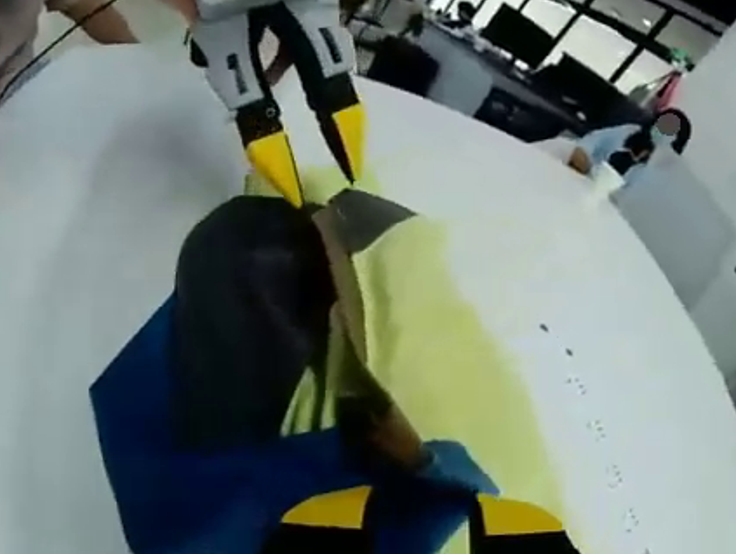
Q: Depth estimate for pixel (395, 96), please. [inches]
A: Close to 21.3 inches.
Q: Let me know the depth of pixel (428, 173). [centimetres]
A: I'd say 39.2 centimetres.
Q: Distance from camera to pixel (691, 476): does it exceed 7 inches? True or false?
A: True
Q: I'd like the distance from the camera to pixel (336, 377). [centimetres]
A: Looks like 15.1 centimetres.
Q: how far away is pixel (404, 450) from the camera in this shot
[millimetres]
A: Close to 125 millimetres.
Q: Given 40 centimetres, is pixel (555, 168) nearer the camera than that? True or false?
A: False
